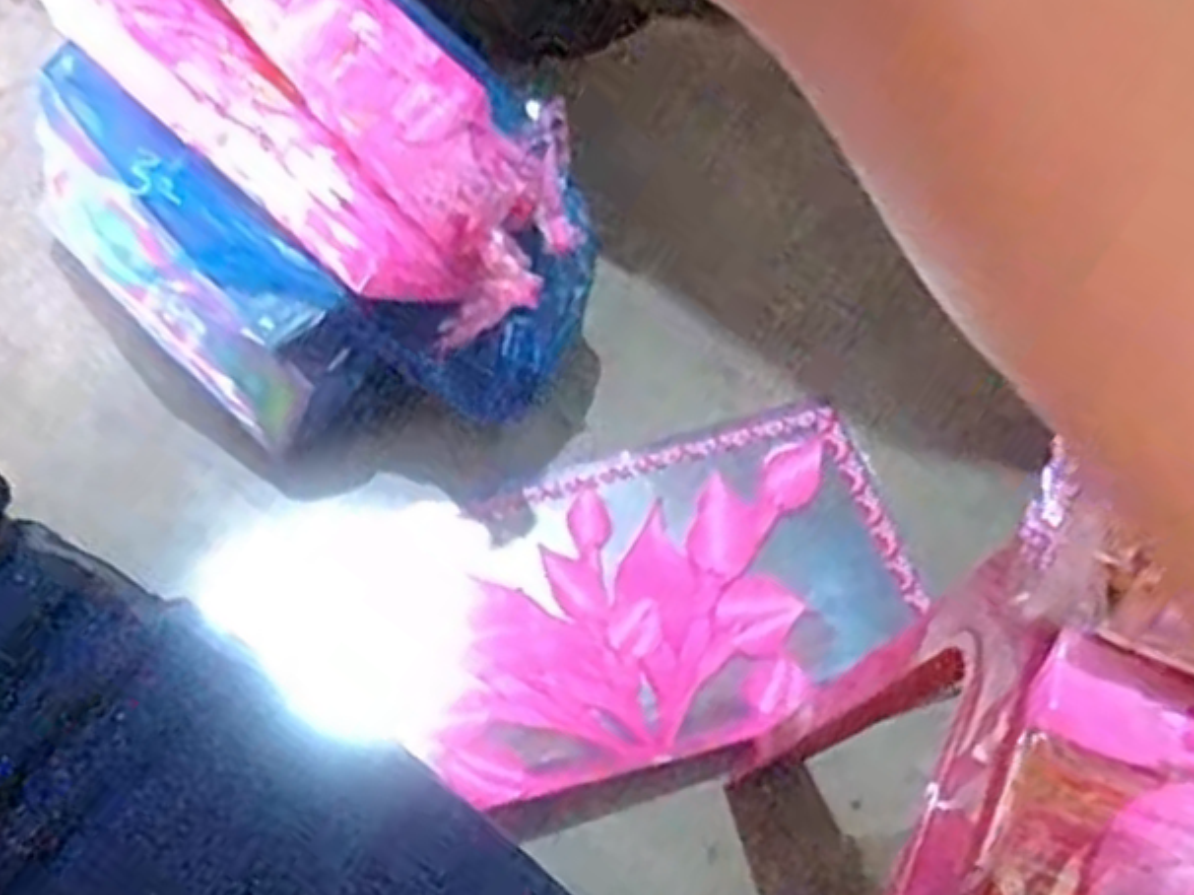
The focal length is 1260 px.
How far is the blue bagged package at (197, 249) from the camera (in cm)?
98.4
